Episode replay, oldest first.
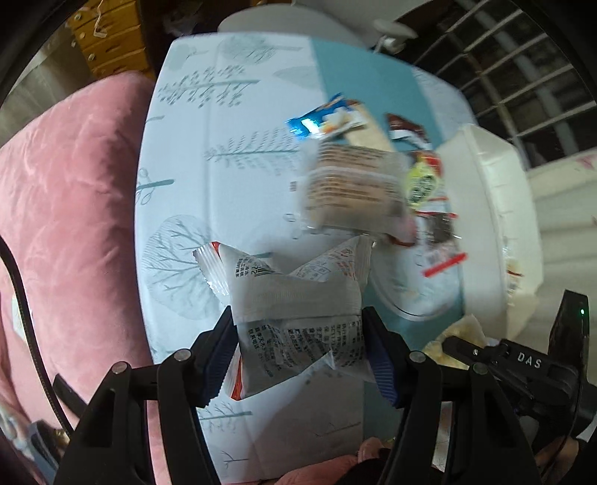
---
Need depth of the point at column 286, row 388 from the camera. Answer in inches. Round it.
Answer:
That's 8 inches.
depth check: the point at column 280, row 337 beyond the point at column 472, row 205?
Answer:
no
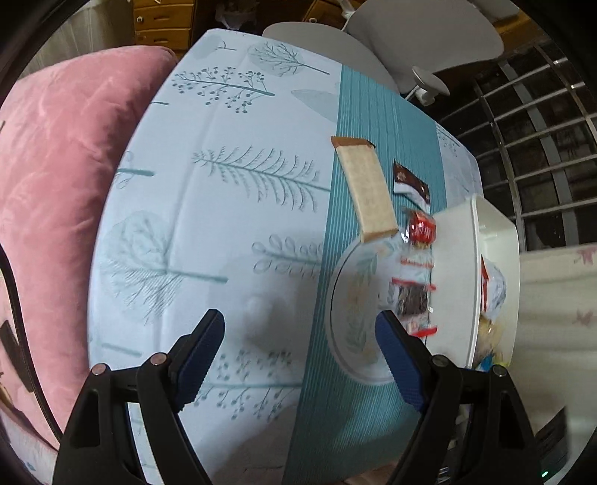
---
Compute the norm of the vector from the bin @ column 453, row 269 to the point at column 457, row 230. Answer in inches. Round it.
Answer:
Roughly 2 inches.
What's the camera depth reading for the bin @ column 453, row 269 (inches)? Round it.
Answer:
About 10 inches.
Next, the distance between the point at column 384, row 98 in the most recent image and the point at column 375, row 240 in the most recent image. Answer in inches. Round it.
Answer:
Just about 10 inches.
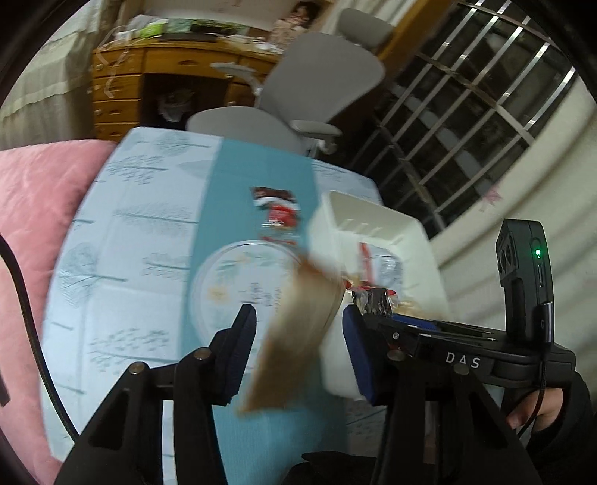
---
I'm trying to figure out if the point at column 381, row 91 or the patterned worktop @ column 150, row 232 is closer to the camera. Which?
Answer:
The patterned worktop @ column 150, row 232 is in front.
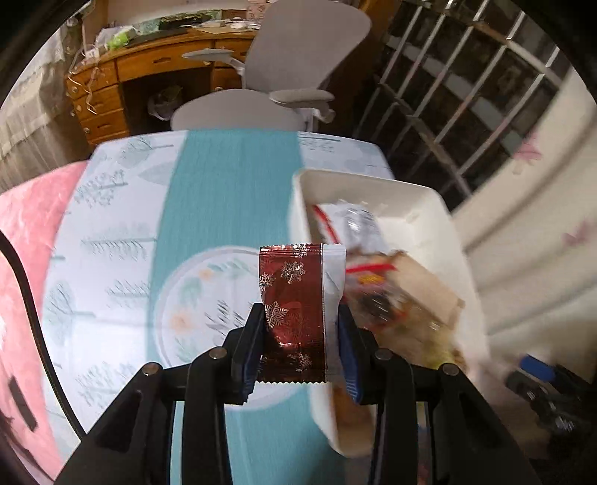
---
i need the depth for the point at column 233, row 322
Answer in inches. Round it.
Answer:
The point at column 233, row 322 sits about 10 inches away.
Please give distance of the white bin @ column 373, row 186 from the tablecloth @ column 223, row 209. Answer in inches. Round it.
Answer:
Approximately 9 inches.
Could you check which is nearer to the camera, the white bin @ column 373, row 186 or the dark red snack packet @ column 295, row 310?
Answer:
Pretty sure it's the dark red snack packet.
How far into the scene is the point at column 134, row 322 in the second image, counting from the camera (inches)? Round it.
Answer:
Its depth is about 6 inches.
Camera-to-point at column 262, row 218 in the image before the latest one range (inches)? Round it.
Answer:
It's about 15 inches away.
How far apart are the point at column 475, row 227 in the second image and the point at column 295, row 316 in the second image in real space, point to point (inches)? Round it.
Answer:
I get 9 inches.
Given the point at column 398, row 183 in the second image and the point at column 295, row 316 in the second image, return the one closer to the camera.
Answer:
Closer: the point at column 295, row 316 in the second image
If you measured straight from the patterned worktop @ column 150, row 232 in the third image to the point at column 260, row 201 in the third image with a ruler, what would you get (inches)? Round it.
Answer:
Straight line: 8 inches.
